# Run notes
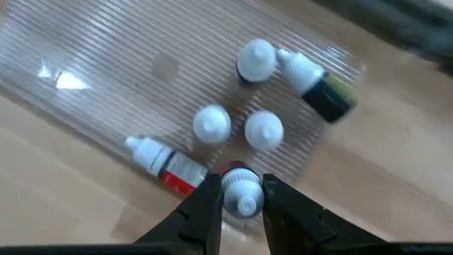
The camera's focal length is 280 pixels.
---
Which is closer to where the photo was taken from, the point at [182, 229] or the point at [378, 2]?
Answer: The point at [182, 229].
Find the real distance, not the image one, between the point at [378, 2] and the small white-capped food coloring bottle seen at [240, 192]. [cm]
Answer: 13.4cm.
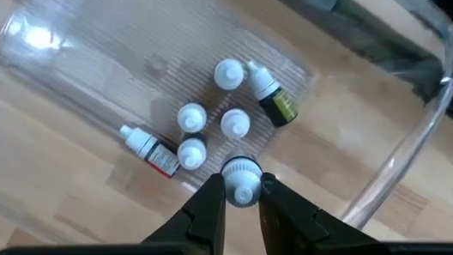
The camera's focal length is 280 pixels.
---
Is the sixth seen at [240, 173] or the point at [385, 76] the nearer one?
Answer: The sixth seen at [240, 173].
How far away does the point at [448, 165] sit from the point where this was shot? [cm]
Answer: 21.9cm.
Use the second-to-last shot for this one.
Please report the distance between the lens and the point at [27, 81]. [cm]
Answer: 16.3cm.
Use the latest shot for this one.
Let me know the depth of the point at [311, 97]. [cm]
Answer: 20.6cm.
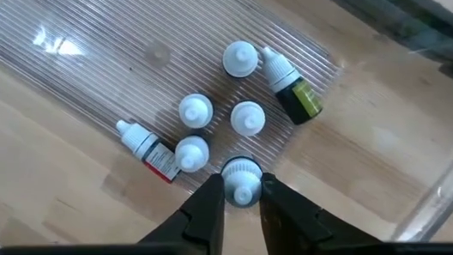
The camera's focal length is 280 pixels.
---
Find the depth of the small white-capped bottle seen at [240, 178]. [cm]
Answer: 10.1cm.
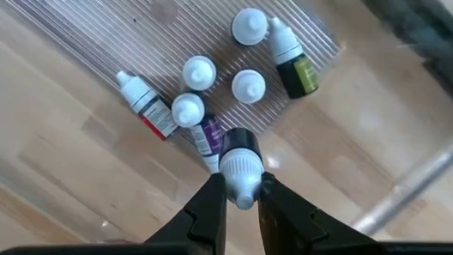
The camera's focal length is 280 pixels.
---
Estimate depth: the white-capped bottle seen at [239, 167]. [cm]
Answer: 10.1cm.
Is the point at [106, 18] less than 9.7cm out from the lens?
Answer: No.
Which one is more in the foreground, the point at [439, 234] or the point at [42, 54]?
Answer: The point at [42, 54].
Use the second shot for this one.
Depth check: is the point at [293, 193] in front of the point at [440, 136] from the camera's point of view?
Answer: Yes.
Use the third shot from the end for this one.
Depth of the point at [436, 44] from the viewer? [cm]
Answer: 18.9cm.
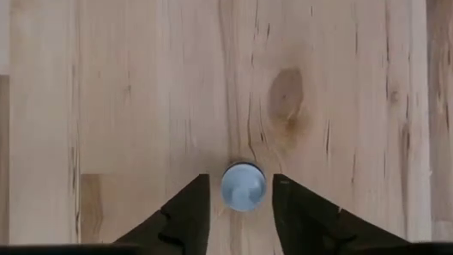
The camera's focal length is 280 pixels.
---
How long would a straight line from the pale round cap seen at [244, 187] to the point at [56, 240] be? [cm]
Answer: 11.8cm.
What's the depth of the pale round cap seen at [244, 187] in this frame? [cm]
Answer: 9.7cm.
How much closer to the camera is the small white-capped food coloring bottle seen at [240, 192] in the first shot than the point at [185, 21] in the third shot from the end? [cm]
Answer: 8.0cm.
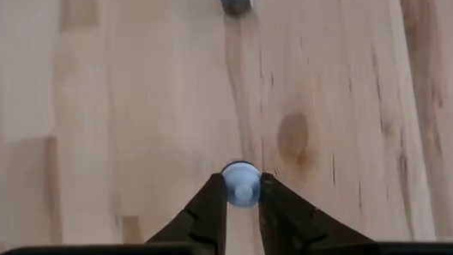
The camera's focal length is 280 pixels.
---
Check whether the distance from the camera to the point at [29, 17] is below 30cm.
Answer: Yes.
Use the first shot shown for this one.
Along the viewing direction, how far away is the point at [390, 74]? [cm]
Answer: 16.4cm.
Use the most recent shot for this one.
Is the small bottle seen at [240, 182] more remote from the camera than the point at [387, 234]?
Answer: No.
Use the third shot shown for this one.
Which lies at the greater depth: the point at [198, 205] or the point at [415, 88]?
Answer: The point at [415, 88].
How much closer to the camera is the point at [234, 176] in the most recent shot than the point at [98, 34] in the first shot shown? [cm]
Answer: 5.8cm.
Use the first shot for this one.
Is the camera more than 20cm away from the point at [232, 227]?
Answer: No.
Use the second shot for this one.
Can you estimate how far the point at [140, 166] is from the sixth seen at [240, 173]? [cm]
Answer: 12.6cm.
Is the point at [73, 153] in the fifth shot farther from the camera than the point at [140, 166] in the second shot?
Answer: No.
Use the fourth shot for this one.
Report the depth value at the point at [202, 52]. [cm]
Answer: 17.7cm.
